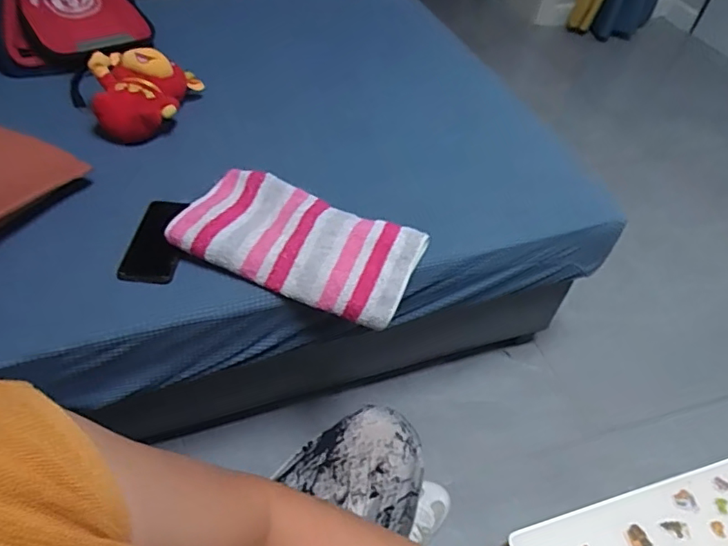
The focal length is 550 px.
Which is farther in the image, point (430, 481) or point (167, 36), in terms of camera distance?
point (167, 36)

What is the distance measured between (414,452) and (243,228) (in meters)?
0.399

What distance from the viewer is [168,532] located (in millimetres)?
301

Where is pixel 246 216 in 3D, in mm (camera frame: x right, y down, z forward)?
(-176, -84, 808)

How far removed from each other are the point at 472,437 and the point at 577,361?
1.160ft

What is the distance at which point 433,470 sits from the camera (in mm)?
1027

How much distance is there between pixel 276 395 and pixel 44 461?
804 mm

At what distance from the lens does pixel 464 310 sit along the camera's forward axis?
0.972 metres

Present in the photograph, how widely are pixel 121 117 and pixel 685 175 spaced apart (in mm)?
1727

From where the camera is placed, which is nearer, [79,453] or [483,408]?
[79,453]

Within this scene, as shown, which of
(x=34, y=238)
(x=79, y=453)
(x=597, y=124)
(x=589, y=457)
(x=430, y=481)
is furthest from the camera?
(x=597, y=124)

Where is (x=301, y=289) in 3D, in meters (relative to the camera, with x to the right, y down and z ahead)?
(-0.087, 0.023, 0.753)

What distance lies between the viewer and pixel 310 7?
4.384ft

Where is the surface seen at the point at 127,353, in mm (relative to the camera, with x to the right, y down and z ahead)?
(-317, 107, 712)

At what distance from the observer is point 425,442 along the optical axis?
106.1cm

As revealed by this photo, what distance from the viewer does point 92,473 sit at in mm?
249

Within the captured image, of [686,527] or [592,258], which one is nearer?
[686,527]

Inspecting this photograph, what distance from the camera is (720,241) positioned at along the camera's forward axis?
161.7 cm

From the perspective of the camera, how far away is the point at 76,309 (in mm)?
718

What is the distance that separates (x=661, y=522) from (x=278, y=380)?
589mm

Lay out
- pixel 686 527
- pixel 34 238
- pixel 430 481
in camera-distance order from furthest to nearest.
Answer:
pixel 430 481 → pixel 34 238 → pixel 686 527

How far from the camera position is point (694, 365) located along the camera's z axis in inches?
52.29

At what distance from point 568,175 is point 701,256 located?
0.729 meters
